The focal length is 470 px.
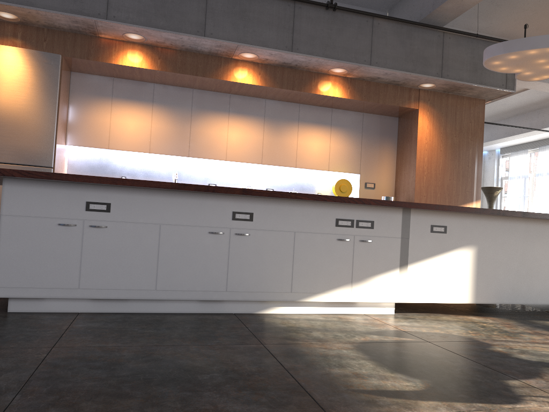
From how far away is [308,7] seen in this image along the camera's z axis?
5554 mm

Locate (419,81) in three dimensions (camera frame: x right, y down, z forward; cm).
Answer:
(163, -177, 621)

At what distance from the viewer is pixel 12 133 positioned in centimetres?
501

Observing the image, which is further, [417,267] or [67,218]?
[417,267]

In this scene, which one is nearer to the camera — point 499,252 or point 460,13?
point 499,252

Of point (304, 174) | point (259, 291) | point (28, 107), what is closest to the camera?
point (259, 291)

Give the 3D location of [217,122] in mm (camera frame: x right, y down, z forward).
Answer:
(-1022, -1244, 6265)

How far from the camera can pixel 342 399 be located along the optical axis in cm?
191

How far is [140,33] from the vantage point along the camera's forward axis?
17.0 ft

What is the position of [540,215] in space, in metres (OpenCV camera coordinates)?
(2.25, -0.01, 4.35)

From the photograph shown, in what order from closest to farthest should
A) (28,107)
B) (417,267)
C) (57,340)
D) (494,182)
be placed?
(57,340)
(417,267)
(28,107)
(494,182)

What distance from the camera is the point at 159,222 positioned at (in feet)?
11.4

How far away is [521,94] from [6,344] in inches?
429

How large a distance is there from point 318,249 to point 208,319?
1036 mm

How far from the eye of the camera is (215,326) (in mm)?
3167

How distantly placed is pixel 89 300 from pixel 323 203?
1.90 metres

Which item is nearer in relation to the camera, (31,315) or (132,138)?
(31,315)

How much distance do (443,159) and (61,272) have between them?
202 inches

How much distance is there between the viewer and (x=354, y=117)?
22.5 ft

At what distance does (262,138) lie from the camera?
6.44 m

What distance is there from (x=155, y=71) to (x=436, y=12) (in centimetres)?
350

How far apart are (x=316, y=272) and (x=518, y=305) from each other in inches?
105

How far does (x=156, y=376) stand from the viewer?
207 centimetres
